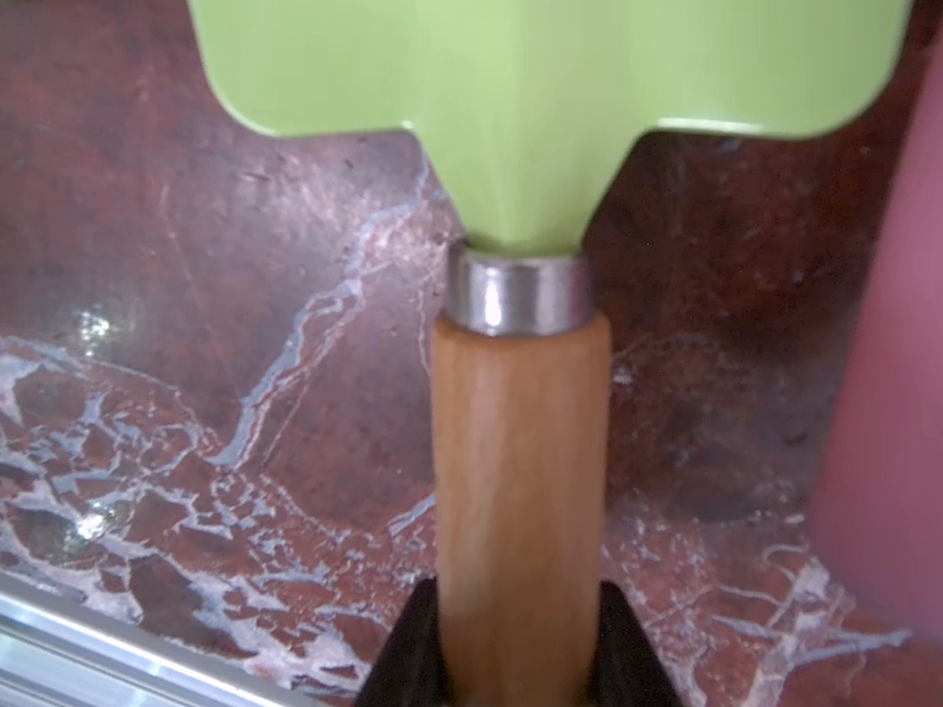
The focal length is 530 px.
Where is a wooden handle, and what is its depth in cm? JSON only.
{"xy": [517, 391], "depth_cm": 6.4}
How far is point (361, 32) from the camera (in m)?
0.07
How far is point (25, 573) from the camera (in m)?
0.15
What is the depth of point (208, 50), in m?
0.07
